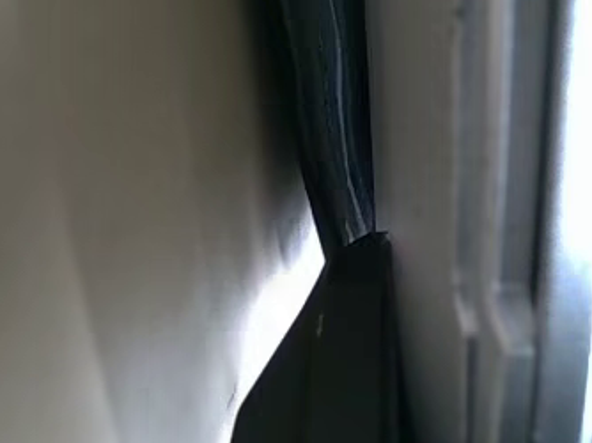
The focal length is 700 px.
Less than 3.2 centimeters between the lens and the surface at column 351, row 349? Nope
